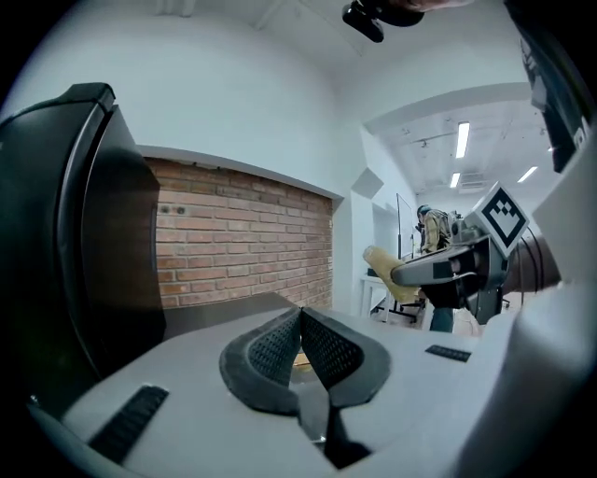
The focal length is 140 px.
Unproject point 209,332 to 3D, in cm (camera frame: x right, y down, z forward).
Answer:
(-29.7, 31.6, 36.6)

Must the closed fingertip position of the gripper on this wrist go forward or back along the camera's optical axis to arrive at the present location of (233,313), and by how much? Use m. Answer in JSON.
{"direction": "forward", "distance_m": 0.415}

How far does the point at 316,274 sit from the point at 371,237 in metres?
0.654

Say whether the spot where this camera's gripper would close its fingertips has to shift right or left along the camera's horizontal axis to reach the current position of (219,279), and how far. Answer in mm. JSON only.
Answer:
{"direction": "left", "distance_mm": 402}

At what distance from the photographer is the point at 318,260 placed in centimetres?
107.8

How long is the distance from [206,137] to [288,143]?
463 millimetres

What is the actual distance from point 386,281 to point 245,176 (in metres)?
0.804

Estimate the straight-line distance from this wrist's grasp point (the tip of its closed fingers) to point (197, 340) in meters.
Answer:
0.448

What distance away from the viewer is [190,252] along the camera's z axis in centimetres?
54.9

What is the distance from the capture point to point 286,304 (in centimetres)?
64.3

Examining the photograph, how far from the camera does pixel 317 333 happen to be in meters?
0.080

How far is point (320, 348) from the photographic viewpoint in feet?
0.245

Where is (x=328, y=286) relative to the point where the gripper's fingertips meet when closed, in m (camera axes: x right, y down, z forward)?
(0.245, 0.365, 1.043)

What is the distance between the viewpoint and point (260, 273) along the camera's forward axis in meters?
0.773

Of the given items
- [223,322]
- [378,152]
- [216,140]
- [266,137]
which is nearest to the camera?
[223,322]

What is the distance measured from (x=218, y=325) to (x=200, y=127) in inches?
31.97

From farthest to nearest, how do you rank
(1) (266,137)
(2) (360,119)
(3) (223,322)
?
(2) (360,119) > (1) (266,137) > (3) (223,322)

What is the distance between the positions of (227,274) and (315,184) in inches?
29.87

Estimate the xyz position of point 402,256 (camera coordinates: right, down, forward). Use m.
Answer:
(1.424, 0.261, 1.680)

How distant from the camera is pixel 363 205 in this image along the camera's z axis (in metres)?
1.205

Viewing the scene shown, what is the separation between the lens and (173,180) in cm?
49.4

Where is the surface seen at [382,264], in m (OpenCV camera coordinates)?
(0.115, 0.038, 0.176)

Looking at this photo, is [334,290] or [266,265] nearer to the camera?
[266,265]

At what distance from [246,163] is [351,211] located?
83.2 centimetres

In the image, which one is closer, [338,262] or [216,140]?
[216,140]

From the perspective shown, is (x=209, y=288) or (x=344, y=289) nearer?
(x=209, y=288)

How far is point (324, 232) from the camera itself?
1.134 m
